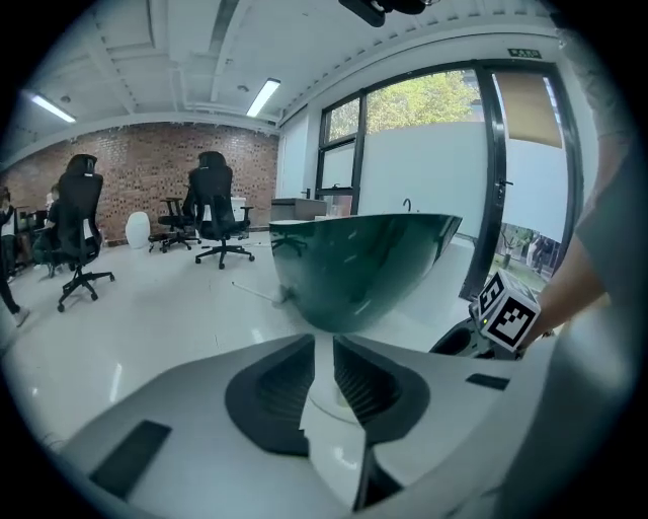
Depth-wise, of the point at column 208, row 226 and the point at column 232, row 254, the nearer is the point at column 208, row 226.
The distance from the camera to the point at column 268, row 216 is 20 feet.
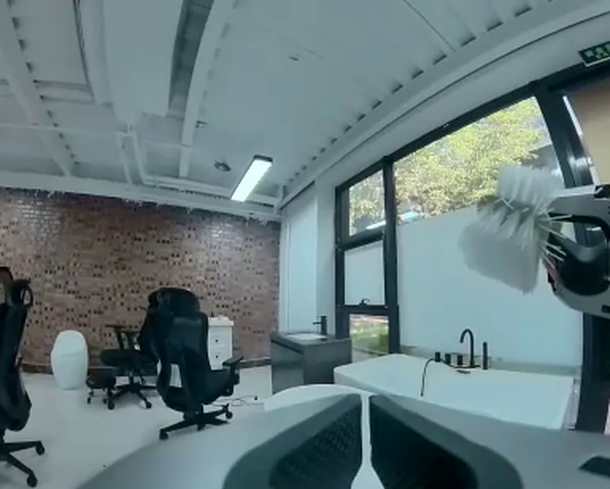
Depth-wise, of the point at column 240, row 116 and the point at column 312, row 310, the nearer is the point at column 240, row 116.
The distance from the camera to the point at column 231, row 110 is 13 feet.
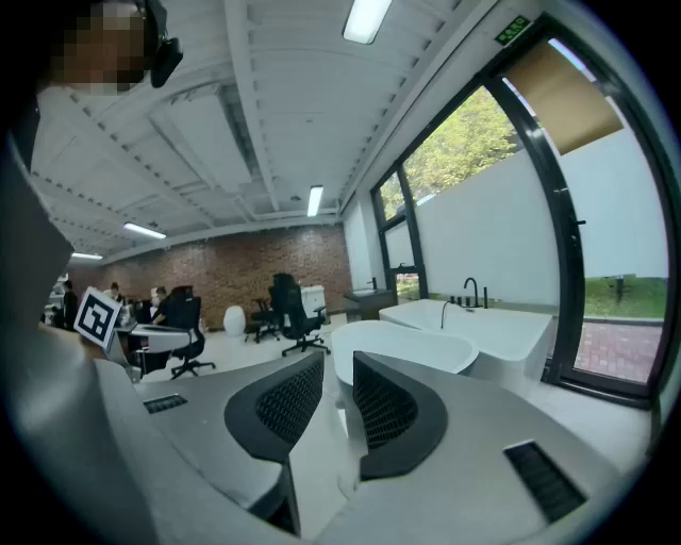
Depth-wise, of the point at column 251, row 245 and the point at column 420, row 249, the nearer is the point at column 420, row 249.
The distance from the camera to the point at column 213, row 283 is 20 feet.
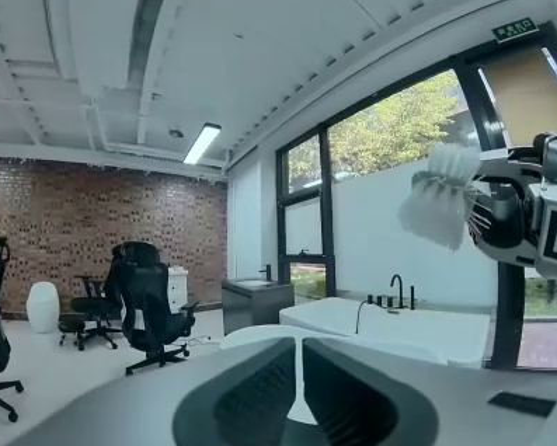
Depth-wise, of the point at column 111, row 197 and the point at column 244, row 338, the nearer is the point at column 244, row 338.
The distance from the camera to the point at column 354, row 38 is 9 feet.
